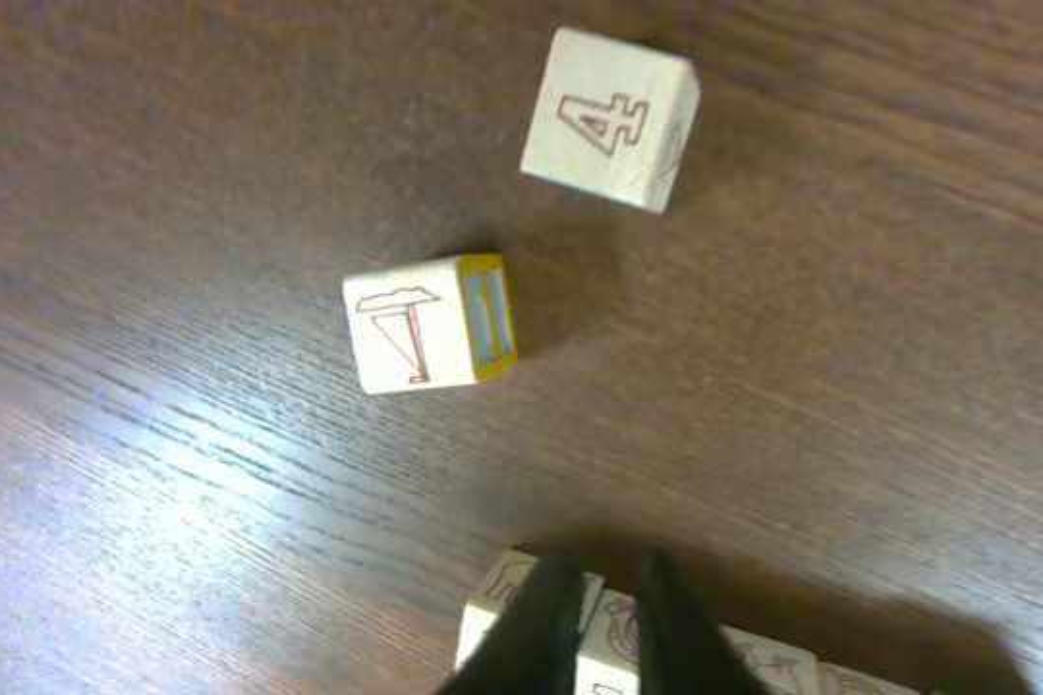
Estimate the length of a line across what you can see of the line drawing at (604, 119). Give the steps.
Physical span ~ 1.8 cm
Edges: (561, 104), (641, 133)
Apparent span = sqrt((641 - 561)**2 + (133 - 104)**2) = 85 px
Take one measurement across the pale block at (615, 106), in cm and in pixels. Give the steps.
Physical span ~ 3.0 cm
Edges: (591, 191), (633, 45)
Apparent span = sqrt((633 - 591)**2 + (191 - 45)**2) = 152 px
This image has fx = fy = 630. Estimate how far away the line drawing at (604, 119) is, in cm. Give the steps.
Depth = focal length * physical span / apparent span = 630 * 1.8 / 85 = 13.3 cm
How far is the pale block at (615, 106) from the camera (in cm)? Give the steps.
Depth = focal length * physical span / apparent span = 630 * 3.0 / 152 = 12.4 cm
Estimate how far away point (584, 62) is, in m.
0.129
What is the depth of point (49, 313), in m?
0.211
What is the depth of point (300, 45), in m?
0.175
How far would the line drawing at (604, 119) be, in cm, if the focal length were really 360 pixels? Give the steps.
Depth = focal length * physical span / apparent span = 360 * 1.8 / 85 = 7.6 cm
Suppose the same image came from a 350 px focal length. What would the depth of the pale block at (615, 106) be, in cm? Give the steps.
Depth = focal length * physical span / apparent span = 350 * 3.0 / 152 = 6.9 cm
